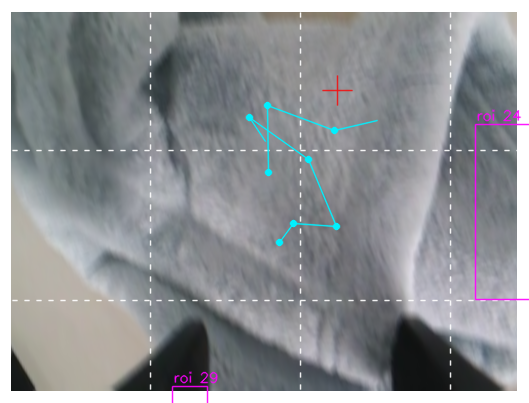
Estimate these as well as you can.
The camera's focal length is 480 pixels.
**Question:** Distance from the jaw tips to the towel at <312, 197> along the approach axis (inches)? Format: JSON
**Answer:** {"answer_in": 0.8}

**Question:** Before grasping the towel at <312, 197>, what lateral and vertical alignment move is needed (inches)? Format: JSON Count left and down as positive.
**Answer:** {"left_in": -0.1, "down_in": -1.4}

